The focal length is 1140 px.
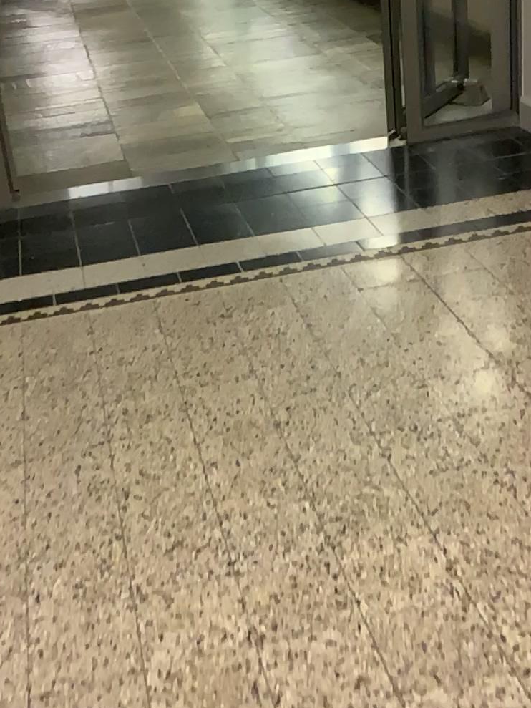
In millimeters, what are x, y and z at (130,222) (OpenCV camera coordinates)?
(-499, -487, 4198)

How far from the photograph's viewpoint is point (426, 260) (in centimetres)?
359

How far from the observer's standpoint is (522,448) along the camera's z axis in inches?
101

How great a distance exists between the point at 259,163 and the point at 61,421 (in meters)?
2.05

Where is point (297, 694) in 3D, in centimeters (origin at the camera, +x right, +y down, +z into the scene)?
(5, 56, 195)

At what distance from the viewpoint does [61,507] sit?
255 centimetres

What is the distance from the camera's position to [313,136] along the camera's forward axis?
4916 millimetres

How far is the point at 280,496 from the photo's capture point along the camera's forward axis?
2.49 m

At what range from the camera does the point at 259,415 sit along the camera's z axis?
9.29 ft

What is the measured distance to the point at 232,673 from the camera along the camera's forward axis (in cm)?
201

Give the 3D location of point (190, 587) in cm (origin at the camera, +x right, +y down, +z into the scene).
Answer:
(-15, 45, 223)

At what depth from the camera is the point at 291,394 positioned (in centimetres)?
291

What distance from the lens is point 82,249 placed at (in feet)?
13.2
